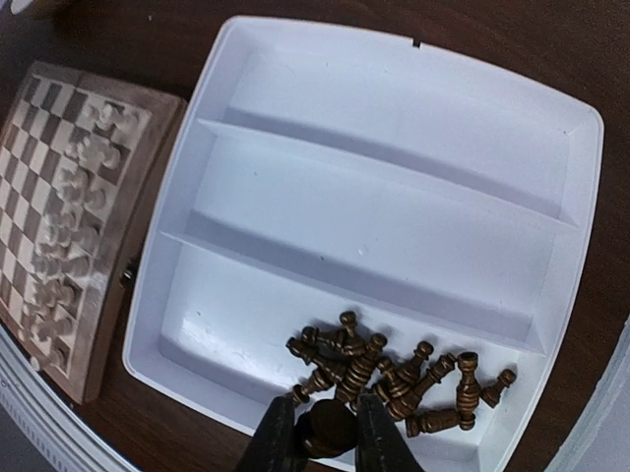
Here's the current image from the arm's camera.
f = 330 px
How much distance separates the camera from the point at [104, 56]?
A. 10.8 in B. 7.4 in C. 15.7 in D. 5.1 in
A
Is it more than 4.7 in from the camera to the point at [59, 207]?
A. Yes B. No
A
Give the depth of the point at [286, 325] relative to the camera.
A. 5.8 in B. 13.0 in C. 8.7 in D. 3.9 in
C
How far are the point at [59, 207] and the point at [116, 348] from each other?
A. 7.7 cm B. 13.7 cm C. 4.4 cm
B
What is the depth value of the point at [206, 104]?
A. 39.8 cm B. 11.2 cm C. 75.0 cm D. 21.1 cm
D
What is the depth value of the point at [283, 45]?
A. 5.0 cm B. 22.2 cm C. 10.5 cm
B
